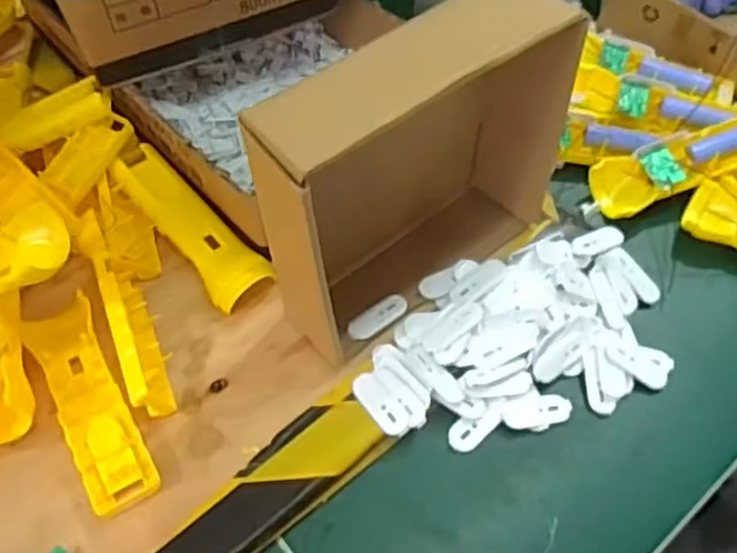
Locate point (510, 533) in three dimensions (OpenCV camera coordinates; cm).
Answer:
(9.0, 16.4, 45.2)

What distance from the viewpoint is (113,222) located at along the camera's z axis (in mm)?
533

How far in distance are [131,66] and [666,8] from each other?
0.477m

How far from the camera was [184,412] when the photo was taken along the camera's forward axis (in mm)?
484

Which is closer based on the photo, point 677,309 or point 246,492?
point 246,492

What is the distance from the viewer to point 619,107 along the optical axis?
0.623 metres

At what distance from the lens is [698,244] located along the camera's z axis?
569 millimetres

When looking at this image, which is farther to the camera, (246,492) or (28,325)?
(28,325)

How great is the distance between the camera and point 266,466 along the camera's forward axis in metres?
0.463

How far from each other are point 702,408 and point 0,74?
25.94 inches

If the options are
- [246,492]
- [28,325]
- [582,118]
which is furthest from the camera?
[582,118]

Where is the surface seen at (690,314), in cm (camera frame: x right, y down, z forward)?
(24.0, 2.9, 53.2)

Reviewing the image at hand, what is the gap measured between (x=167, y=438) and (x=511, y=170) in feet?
1.037

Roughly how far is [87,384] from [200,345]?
81 millimetres

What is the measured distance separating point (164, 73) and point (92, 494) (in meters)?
0.356

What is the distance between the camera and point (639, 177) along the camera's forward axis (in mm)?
580

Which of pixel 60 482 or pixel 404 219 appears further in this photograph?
pixel 404 219

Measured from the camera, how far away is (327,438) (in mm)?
473

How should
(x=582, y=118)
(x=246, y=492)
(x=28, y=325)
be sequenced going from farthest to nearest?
(x=582, y=118), (x=28, y=325), (x=246, y=492)

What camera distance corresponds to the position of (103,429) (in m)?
0.466

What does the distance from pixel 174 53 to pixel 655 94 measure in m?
0.410

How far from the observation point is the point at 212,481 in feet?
1.488

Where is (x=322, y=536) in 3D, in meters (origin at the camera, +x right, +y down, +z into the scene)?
(-0.030, 0.168, 0.454)
